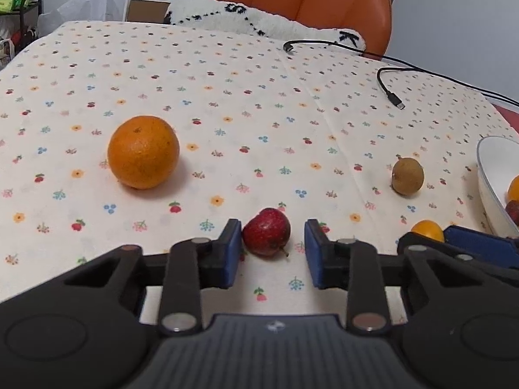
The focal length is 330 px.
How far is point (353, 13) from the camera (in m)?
0.74
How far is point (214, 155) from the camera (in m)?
0.22
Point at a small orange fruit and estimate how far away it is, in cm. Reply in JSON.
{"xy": [143, 147], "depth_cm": 16.0}
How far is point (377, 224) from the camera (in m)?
0.20
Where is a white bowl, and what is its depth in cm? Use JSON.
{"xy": [502, 158], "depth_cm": 28.0}
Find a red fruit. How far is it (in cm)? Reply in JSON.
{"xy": [267, 233], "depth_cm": 15.5}
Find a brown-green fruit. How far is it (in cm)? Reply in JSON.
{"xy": [408, 172], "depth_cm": 22.5}
